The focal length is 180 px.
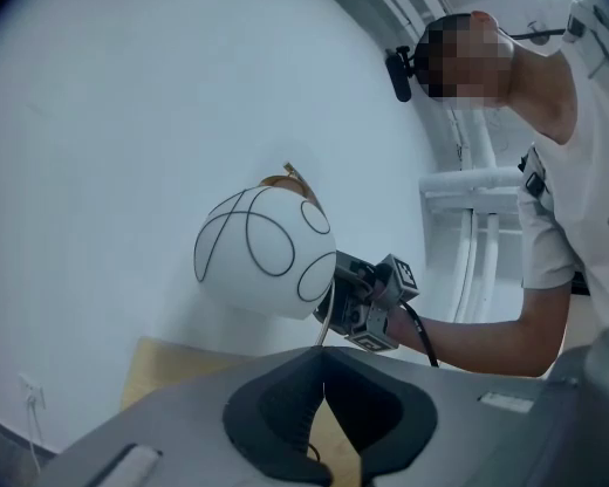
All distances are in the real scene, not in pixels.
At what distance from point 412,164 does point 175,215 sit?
1.403 meters

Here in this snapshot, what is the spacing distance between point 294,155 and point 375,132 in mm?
579

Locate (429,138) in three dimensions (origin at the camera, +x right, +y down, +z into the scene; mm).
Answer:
(1211, -1057, 1376)

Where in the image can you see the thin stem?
(324, 328)

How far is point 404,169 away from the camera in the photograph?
101.9cm

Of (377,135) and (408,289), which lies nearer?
(408,289)

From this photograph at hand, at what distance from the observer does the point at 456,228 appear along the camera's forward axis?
129.1cm

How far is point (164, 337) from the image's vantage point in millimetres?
345

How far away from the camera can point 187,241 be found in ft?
1.251

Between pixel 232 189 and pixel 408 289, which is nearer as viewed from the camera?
pixel 408 289

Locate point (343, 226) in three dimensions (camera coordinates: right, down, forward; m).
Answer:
(0.152, -0.067, 0.676)

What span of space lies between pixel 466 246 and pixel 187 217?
161.5 centimetres

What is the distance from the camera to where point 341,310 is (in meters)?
0.261

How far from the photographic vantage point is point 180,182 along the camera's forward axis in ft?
1.189

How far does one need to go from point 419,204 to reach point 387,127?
620 mm

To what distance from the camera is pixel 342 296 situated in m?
0.267

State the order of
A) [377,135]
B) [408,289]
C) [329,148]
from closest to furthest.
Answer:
[408,289] < [329,148] < [377,135]

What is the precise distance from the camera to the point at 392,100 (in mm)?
964

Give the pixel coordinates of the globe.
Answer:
(262, 251)
